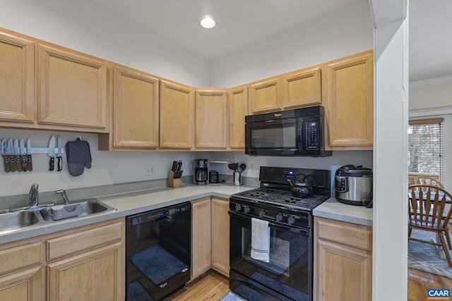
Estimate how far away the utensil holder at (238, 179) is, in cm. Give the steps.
Opposite edges: (237, 171), (237, 186)
True size ~ 19.5 cm
Size in pixels = 186 - 171 = 15 px
Focal length ~ 200 px
Depth = focal length * true size / size in pixels = 200 * 19.5 / 15 = 260.0 cm
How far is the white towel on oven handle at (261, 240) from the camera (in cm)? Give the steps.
Opposite edges: (260, 219), (260, 260)
True size ~ 35.8 cm
Size in pixels = 260 - 219 = 41 px
Depth = focal length * true size / size in pixels = 200 * 35.8 / 41 = 174.6 cm
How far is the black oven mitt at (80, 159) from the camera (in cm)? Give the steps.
Opposite edges: (78, 138), (78, 176)
True size ~ 35.5 cm
Size in pixels = 176 - 138 = 38 px
Depth = focal length * true size / size in pixels = 200 * 35.5 / 38 = 186.8 cm
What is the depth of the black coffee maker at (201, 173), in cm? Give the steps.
Opposite edges: (201, 158), (201, 184)
True size ~ 35.8 cm
Size in pixels = 184 - 158 = 26 px
Depth = focal length * true size / size in pixels = 200 * 35.8 / 26 = 275.4 cm
